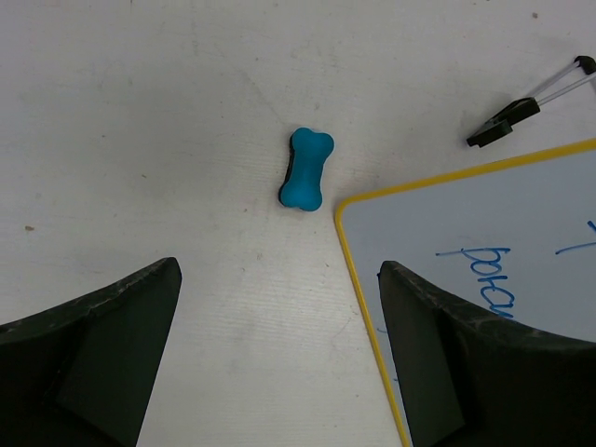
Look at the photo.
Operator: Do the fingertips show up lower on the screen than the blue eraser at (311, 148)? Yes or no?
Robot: Yes.
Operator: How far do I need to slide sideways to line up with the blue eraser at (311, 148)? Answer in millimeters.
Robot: About 22 millimeters right, I think.
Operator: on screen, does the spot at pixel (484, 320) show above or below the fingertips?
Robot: In the shot, the spot at pixel (484, 320) is below the fingertips.
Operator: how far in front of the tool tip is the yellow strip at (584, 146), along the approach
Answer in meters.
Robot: Around 0.078 meters forward.
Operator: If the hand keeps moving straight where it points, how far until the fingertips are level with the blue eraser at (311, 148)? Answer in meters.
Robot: That'd be 0.177 meters.
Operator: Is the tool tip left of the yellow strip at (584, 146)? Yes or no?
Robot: Yes.
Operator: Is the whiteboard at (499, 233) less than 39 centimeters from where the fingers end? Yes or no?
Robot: Yes.
